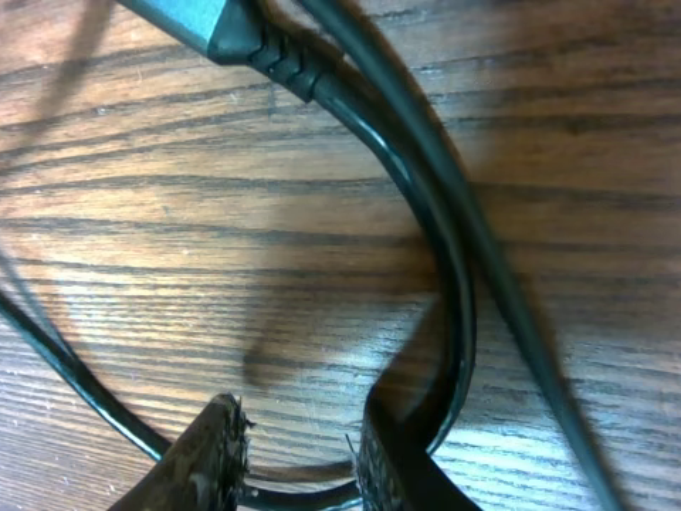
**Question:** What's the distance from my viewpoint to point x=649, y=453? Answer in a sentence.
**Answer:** The distance from the camera to point x=649, y=453 is 0.082 meters.

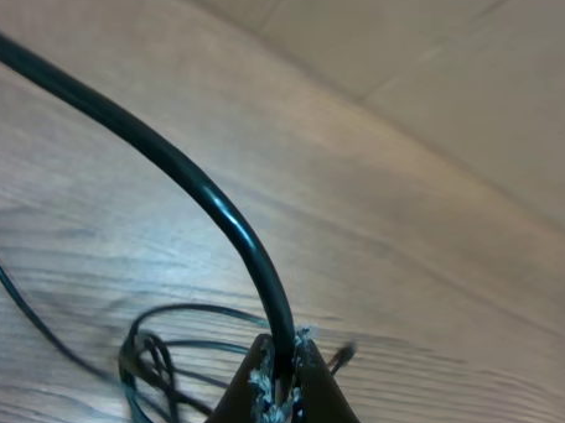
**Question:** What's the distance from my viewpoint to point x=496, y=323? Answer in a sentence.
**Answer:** The distance from the camera to point x=496, y=323 is 0.534 meters.

